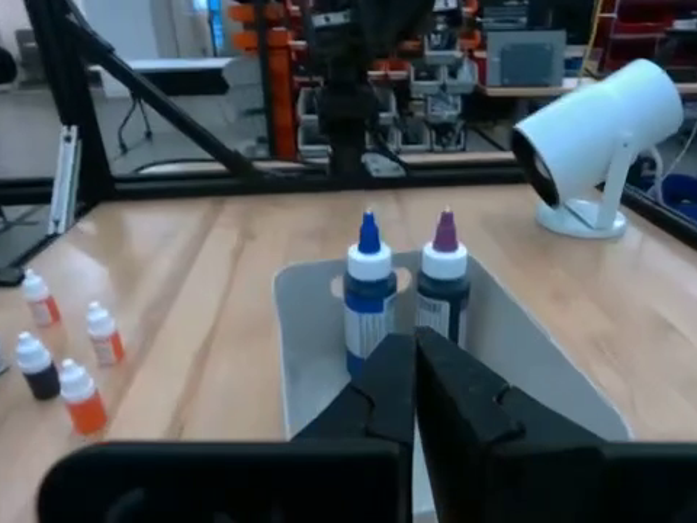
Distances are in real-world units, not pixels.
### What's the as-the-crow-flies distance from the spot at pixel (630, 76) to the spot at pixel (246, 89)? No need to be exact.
237cm

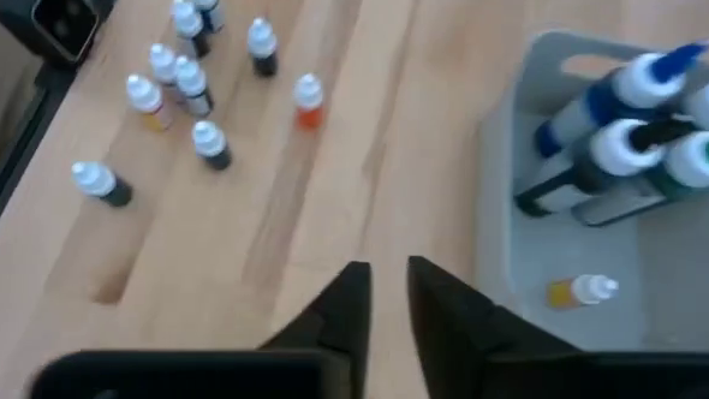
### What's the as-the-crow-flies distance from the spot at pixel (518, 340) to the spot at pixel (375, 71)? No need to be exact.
28cm

